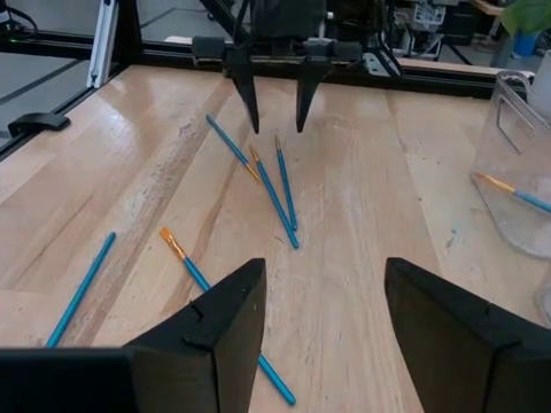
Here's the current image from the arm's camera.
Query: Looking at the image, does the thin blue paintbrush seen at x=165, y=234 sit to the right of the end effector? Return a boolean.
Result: False
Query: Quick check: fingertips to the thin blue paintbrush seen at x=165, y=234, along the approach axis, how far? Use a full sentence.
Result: Moving straight along its axis, the tool tip reaches the level of the thin blue paintbrush seen at x=165, y=234 after 7.1 inches.
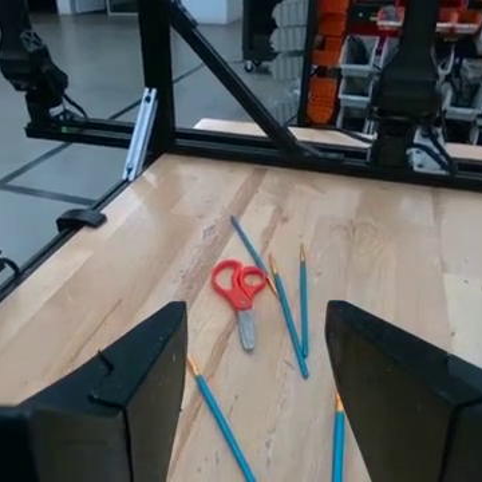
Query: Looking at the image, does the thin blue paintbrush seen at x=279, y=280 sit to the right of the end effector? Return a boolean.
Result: True
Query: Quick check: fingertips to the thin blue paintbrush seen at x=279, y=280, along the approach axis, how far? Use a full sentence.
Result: Moving straight along its axis, the tool tip reaches the level of the thin blue paintbrush seen at x=279, y=280 after 12.3 inches.
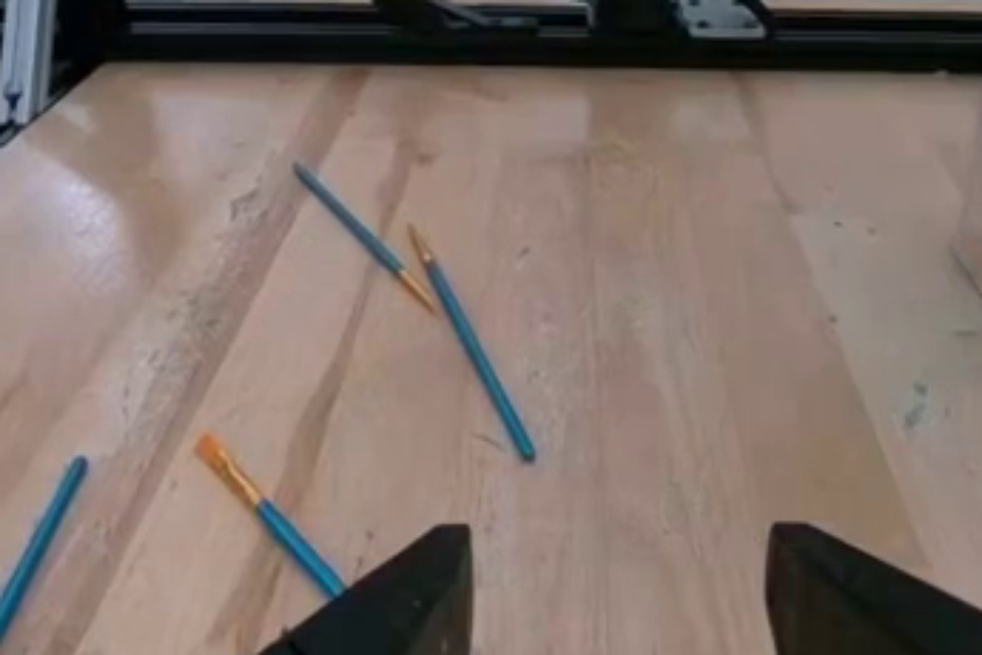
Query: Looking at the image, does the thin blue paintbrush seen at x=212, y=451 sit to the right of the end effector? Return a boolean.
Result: False
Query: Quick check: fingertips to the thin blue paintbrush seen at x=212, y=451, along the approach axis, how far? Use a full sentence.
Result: Moving straight along its axis, the tool tip reaches the level of the thin blue paintbrush seen at x=212, y=451 after 7.2 inches.
